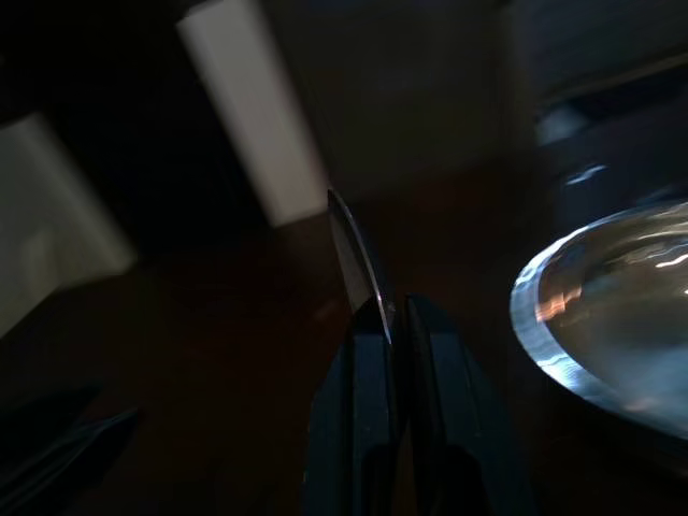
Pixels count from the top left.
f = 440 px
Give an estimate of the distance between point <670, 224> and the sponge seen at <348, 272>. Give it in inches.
not in the image
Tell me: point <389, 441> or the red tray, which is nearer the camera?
not in view
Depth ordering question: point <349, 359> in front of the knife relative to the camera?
yes
